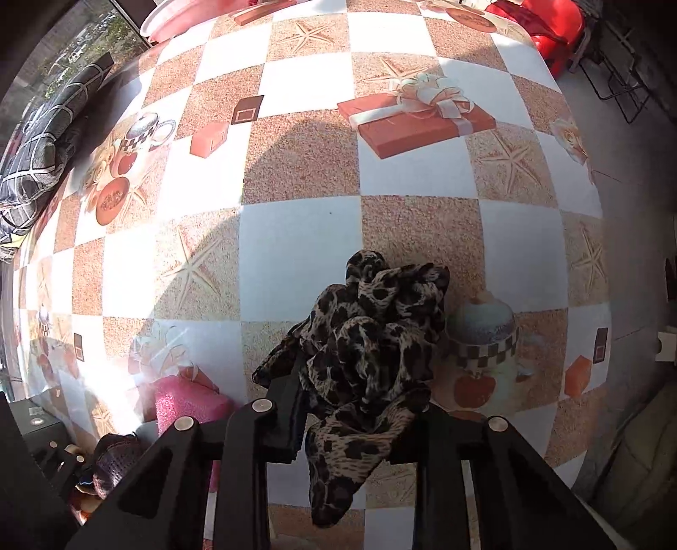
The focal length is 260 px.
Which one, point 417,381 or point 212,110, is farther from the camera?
point 212,110

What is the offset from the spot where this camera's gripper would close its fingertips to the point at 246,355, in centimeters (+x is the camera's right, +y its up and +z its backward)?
(-5.2, 0.1, -0.1)

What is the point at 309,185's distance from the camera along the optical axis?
13.0 centimetres

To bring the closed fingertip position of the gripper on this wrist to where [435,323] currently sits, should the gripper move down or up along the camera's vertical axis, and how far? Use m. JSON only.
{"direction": "up", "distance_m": 0.023}

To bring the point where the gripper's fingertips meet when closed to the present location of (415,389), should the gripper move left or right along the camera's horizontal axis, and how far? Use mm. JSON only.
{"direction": "right", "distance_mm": 24}

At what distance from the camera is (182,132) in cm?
13.8

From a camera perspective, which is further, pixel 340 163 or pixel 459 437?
pixel 340 163

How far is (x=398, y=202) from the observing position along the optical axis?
0.417ft

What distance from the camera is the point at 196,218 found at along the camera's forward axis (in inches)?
5.28

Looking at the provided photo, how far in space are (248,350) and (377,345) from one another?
0.260 ft

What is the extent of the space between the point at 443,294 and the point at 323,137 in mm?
107

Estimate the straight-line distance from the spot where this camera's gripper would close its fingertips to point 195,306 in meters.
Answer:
0.089

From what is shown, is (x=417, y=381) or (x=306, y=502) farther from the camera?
(x=306, y=502)

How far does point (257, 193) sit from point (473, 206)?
0.119 m

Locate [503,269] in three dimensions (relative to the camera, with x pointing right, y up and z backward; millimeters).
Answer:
(88, 11, -123)

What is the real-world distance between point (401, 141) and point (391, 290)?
0.091m

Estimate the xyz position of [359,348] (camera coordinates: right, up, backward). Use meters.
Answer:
(0.006, -0.019, -0.084)

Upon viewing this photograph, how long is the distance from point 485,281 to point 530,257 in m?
0.036

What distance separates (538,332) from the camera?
120 millimetres

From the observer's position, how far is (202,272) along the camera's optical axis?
0.133 meters

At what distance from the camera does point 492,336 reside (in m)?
0.123

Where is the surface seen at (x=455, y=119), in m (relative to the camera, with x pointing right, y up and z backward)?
(0.071, 0.106, -0.126)

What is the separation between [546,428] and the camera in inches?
4.60

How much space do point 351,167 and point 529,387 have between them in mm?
166

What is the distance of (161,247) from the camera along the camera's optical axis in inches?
5.33
